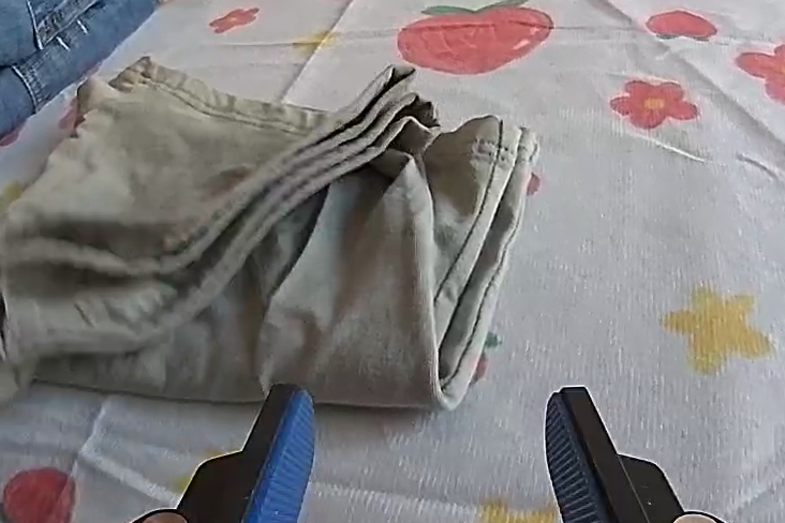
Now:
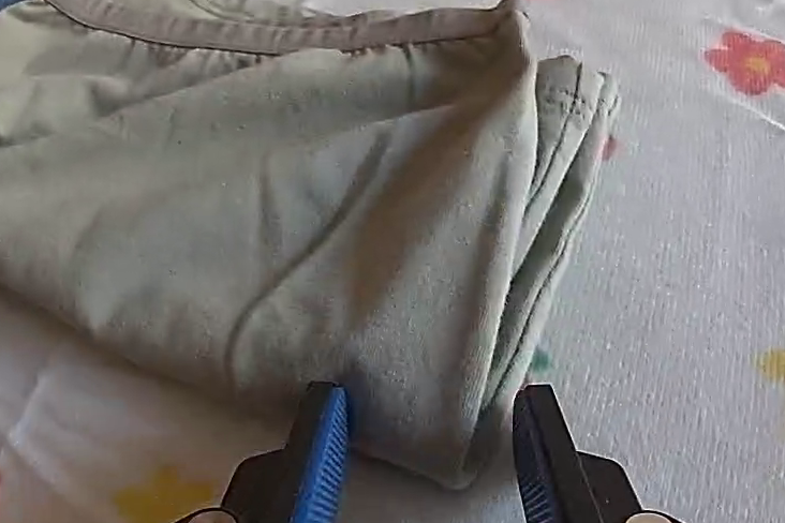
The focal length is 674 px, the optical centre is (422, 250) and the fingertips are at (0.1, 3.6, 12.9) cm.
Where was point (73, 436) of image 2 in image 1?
[138, 444]
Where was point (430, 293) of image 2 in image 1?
[398, 304]
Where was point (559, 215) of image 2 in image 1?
[496, 236]
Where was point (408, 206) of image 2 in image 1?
[375, 243]
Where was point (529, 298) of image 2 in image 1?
[478, 297]
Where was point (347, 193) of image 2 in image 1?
[327, 239]
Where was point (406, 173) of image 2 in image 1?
[373, 219]
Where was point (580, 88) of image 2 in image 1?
[503, 139]
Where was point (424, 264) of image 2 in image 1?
[391, 284]
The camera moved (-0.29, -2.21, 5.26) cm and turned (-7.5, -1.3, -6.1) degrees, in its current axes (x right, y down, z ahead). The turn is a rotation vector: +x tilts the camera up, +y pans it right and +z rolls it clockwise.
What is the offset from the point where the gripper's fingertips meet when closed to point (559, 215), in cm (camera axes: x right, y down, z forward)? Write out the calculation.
Same point in image 1: (496, 236)
Lens distortion: small
Corrected for the turn = (496, 236) rotated by (7.5, 1.3, 6.1) degrees = (518, 156)
Parallax in y = 156 - 215 = -59 px
Pixels from centre = 156 - 250 = -94 px
Depth = (focal length * move down - pixels from centre * move ahead) / parallax = (674 * (-2.21) - (-94) * 5.26) / (-59) = (-1489.54 - (-494.44)) / (-59) = -995.1 / (-59) = 16.9 cm
Right of the camera = (x - centre x) * depth / focal length = (559 - 422) * 16.9 / 674 = 3.4 cm
Down from the camera = (y - centre y) * depth / focal length = (215 - 250) * 16.9 / 674 = -0.9 cm
Offset = (right, down, depth) - fingertips = (3.4, -0.9, 16.9) - (0.1, 3.6, 12.9) = (3.3, -4.5, 4.0) cm
Between the fingers? no
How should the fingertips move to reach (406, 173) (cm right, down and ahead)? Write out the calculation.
Same point in image 1: (373, 219)
Lens distortion: small
Corrected for the turn = (373, 219) rotated by (7.5, 1.3, 6.1) degrees = (396, 125)
Parallax in y = 125 - 173 = -48 px
Pixels from centre = 125 - 250 = -125 px
Depth = (focal length * move down - pixels from centre * move ahead) / parallax = (674 * (-2.21) - (-125) * 5.26) / (-48) = (-1489.54 - (-657.5)) / (-48) = -832.04 / (-48) = 17.3 cm
Right of the camera = (x - centre x) * depth / focal length = (406 - 422) * 17.3 / 674 = -0.4 cm
Down from the camera = (y - centre y) * depth / focal length = (173 - 250) * 17.3 / 674 = -2.0 cm
Offset = (right, down, depth) - fingertips = (-0.4, -2.0, 17.3) - (0.1, 3.6, 12.9) = (-0.5, -5.6, 4.4) cm
Between the fingers? no
